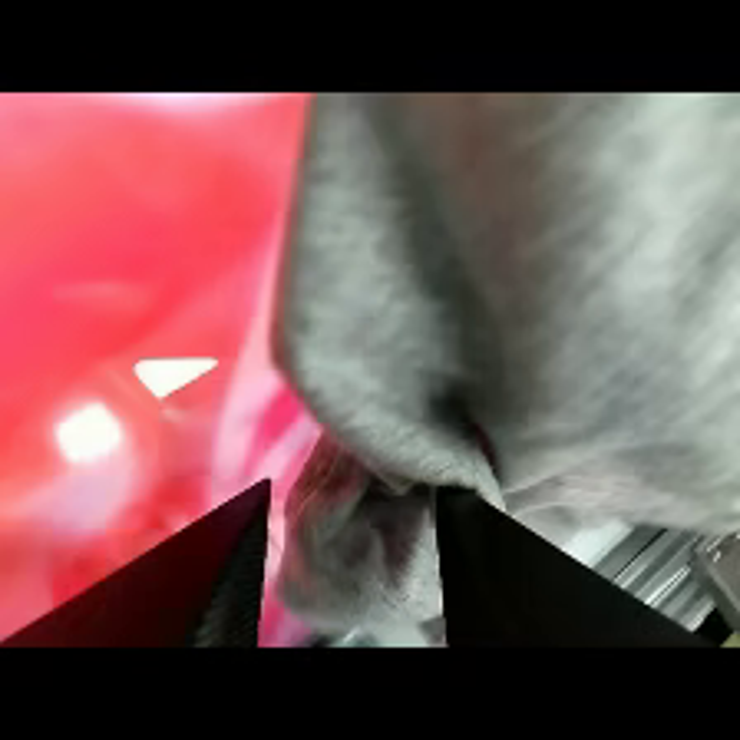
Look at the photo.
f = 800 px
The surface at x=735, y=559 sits 41.8 centimeters from the camera.
